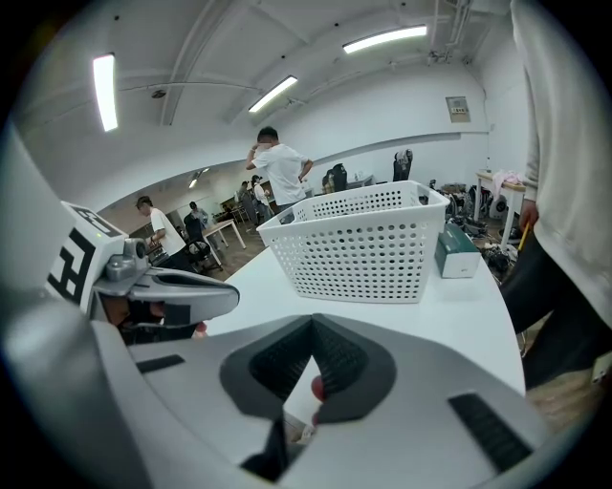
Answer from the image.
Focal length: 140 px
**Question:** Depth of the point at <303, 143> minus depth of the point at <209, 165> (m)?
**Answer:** around 0.62 m

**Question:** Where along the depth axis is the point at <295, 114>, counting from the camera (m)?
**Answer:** around 3.04 m

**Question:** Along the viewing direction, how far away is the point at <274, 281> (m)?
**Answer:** around 0.47 m

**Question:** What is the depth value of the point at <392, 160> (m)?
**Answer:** around 2.70 m

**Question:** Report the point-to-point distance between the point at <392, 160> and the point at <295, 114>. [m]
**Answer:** around 2.76 m

